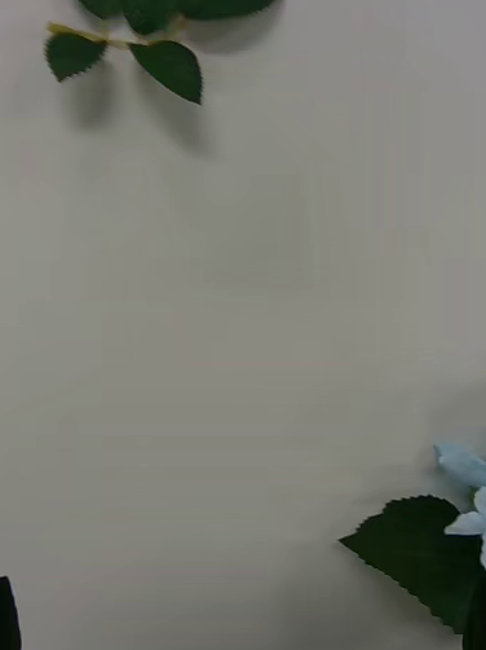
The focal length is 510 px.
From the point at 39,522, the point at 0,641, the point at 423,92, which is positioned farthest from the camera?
the point at 423,92

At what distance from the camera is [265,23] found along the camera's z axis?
305mm

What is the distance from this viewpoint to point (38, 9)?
27.7 centimetres

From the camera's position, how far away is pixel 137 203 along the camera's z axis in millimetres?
279

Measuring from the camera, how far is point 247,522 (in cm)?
27.5

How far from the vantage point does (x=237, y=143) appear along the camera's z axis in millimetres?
294

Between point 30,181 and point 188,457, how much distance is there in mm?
168

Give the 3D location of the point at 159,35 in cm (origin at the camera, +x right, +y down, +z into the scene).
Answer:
(-4.7, -16.4, 29.0)

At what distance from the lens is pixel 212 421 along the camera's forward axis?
27.6 centimetres

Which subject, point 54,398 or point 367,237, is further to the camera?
point 367,237

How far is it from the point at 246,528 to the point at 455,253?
20.9cm

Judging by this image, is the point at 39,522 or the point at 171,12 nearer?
the point at 39,522

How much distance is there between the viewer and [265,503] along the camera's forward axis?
278mm

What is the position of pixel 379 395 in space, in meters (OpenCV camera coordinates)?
(0.080, 0.042, 0.298)

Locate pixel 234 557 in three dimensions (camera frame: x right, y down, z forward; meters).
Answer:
(-0.005, 0.127, 0.272)

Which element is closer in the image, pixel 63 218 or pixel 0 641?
pixel 0 641

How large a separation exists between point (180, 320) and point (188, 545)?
12.1 centimetres

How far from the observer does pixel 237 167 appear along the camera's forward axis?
0.293 metres

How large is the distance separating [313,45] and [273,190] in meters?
0.096

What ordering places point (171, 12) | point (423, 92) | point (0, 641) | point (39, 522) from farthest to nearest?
point (423, 92), point (171, 12), point (39, 522), point (0, 641)

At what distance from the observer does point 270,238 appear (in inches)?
11.53

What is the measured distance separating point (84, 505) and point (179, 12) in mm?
274

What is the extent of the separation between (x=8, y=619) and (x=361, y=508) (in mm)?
226
